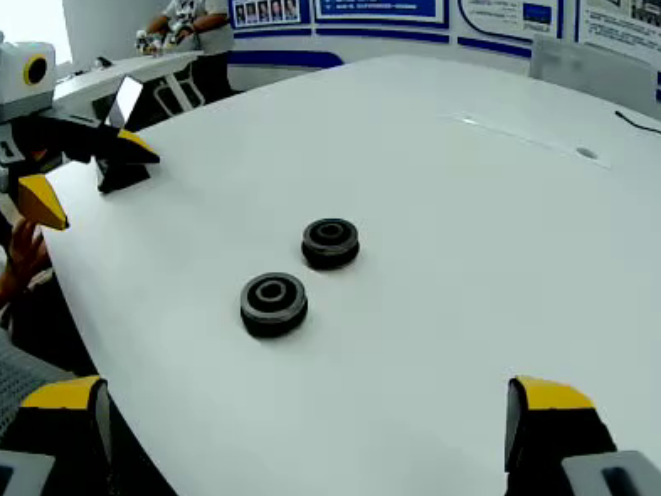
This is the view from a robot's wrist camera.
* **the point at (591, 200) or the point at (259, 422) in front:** The point at (259, 422).
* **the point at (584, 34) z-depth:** 1.4m.
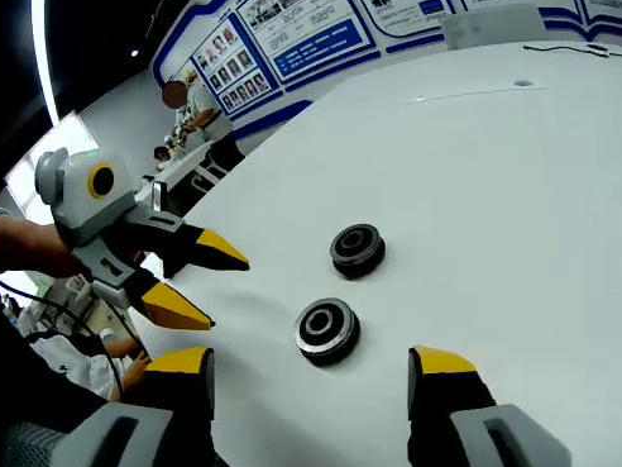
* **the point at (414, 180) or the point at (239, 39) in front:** The point at (414, 180).
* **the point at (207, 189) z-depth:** 2.1m.
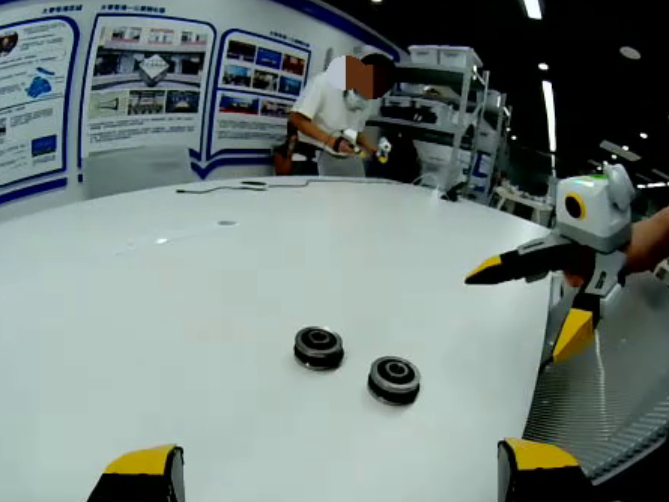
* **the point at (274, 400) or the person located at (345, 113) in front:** The point at (274, 400).
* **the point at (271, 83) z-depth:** 2.5m.
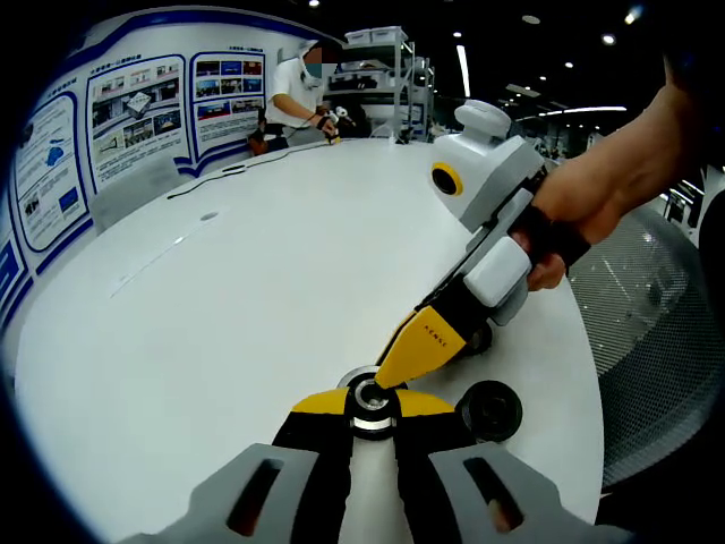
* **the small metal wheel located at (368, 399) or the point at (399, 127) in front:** The small metal wheel located at (368, 399).
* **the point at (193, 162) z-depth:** 1.6m.
